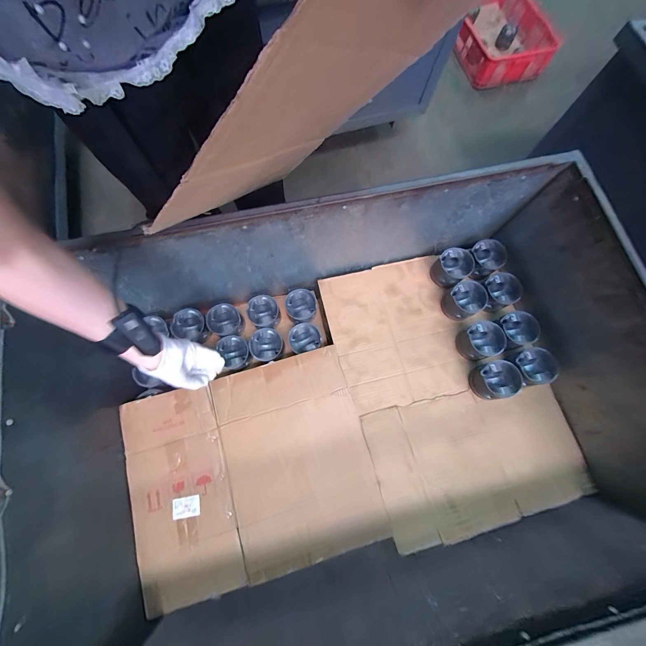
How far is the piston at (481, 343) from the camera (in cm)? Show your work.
Edge pixels: (455, 340), (507, 340)
Physical size ≈ 13.5 cm
Size in pixels = 507 − 455 = 52 px
Focal length ≈ 290 px
Distance from the camera = focal length × physical size ÷ size in pixels = 290 × 13.5 ÷ 52 = 75.3 cm
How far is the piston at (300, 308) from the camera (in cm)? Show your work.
Edge pixels: (300, 288), (300, 323)
Physical size ≈ 10.0 cm
Size in pixels = 323 − 288 = 35 px
Distance from the camera = focal length × physical size ÷ size in pixels = 290 × 10.0 ÷ 35 = 82.9 cm
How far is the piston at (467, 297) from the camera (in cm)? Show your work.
Edge pixels: (444, 313), (484, 287)
Physical size ≈ 13.1 cm
Size in pixels = √((484 − 444)² + (313 − 287)²) = 48 px
Distance from the camera = focal length × physical size ÷ size in pixels = 290 × 13.1 ÷ 48 = 79.1 cm
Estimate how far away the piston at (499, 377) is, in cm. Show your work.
Edge pixels: (467, 379), (523, 379)
Physical size ≈ 13.7 cm
Size in pixels = 523 − 467 = 56 px
Distance from the camera = focal length × physical size ÷ size in pixels = 290 × 13.7 ÷ 56 = 70.9 cm
